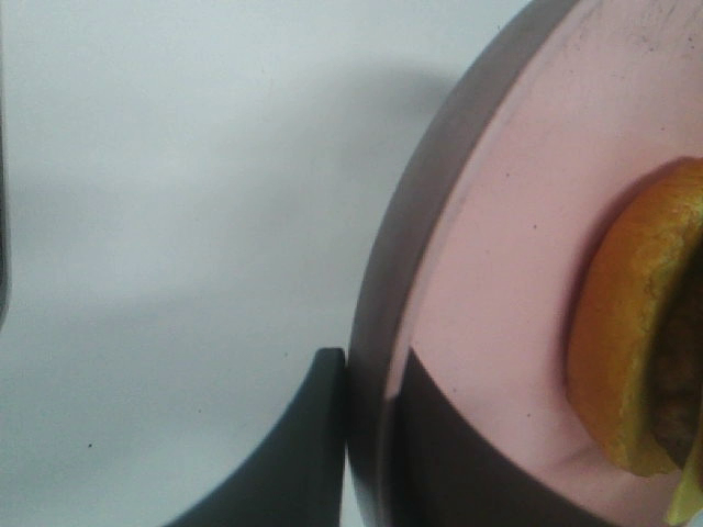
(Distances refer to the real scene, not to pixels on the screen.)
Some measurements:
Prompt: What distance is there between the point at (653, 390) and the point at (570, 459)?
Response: 31 mm

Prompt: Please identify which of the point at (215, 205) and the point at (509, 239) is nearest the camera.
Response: The point at (509, 239)

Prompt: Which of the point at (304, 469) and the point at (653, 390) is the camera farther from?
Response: The point at (653, 390)

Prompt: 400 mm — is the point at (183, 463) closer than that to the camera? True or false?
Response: True

